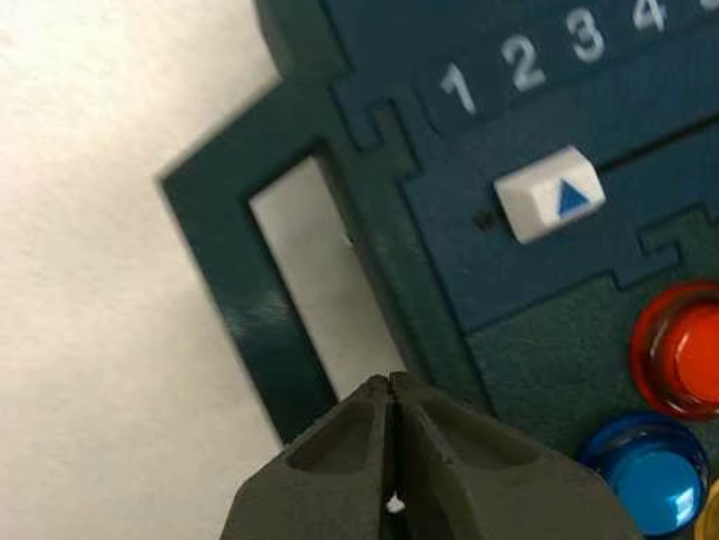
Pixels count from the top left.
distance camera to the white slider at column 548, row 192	12.9 cm
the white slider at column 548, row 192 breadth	2.0 cm
